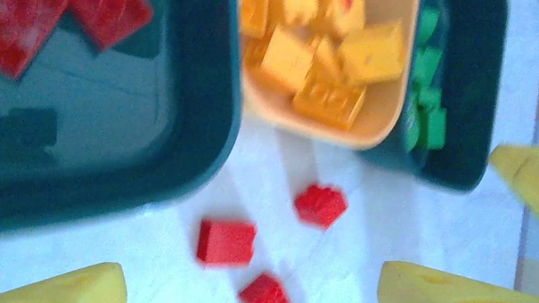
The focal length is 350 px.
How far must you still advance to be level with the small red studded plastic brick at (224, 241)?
12.7 cm from the fingertips.
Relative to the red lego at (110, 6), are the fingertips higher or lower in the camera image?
In the camera image, the fingertips appear lower than the red lego at (110, 6).
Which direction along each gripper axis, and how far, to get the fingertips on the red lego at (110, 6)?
Measured from the fingertips in gripper coordinates, the red lego at (110, 6) lies 7.9 cm to the left, 5.8 cm up and 14.3 cm forward.
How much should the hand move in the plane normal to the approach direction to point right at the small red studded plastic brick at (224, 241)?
It's 1.7 cm to the left and 9.6 cm down in the gripper's frame.
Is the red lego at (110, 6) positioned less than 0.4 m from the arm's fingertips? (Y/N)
Y
